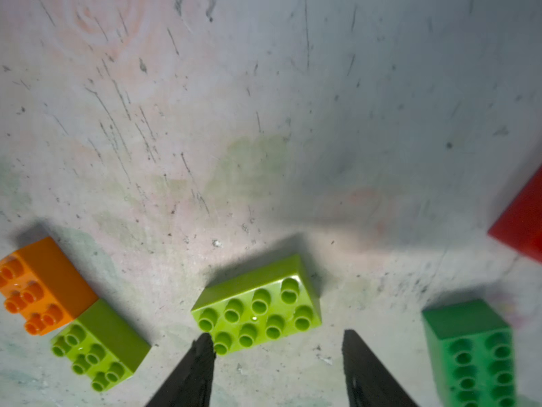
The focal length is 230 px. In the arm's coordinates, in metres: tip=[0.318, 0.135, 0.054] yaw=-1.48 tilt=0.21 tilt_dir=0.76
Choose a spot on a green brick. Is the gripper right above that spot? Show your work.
Green brick: at (261, 307)
Where the gripper would land: (279, 301)
Error right in the picture: about -0.009 m
Error up in the picture: about -0.003 m
Picture right, in the arm's axes = (cos(yaw), sin(yaw)) = (cos(-1.48), sin(-1.48)) = (0.091, -0.996)
Picture up, in the arm's axes = (-sin(yaw), cos(yaw)) = (0.996, 0.091)
Move = error right * picture right + error up * picture up = -0.009 * (0.091, -0.996) + (-0.003) * (0.996, 0.091) = (-0.004, 0.009) m
Goal = tip + move = (0.318, 0.135) + (-0.004, 0.009) = (0.314, 0.144) m
Distance to move = sqrt((-0.004)^2 + 0.009^2) = 0.010 m
Lined up (within 0.02 m)? 0.010 < 0.02, so yes
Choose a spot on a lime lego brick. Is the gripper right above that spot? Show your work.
Lime lego brick: at (105, 349)
Where the gripper would land: (279, 301)
Error right in the picture: about -0.109 m
Error up in the picture: about -0.044 m
Picture right, in the arm's axes = (cos(yaw), sin(yaw)) = (cos(-1.48), sin(-1.48)) = (0.091, -0.996)
Picture up, in the arm's axes = (-sin(yaw), cos(yaw)) = (0.996, 0.091)
Move = error right * picture right + error up * picture up = -0.109 * (0.091, -0.996) + (-0.044) * (0.996, 0.091) = (-0.054, 0.105) m
Goal = tip + move = (0.318, 0.135) + (-0.054, 0.105) = (0.264, 0.240) m
Distance to move = sqrt((-0.054)^2 + 0.105^2) = 0.118 m
Lined up (within 0.02 m)? 0.118 >= 0.02, so no
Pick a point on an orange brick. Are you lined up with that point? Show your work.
Orange brick: at (46, 291)
Where the gripper would land: (279, 301)
Error right in the picture: about -0.138 m
Error up in the picture: about -0.006 m (as if seen from straight overhead; perspective puts the point's pixel above the landing spot)
Picture right, in the arm's axes = (cos(yaw), sin(yaw)) = (cos(-1.48), sin(-1.48)) = (0.091, -0.996)
Picture up, in the arm's axes = (-sin(yaw), cos(yaw)) = (0.996, 0.091)
Move = error right * picture right + error up * picture up = -0.138 * (0.091, -0.996) + (-0.006) * (0.996, 0.091) = (-0.019, 0.137) m
Goal = tip + move = (0.318, 0.135) + (-0.019, 0.137) = (0.299, 0.272) m
Distance to move = sqrt((-0.019)^2 + 0.137^2) = 0.138 m
Lined up (within 0.02 m)? 0.138 >= 0.02, so no
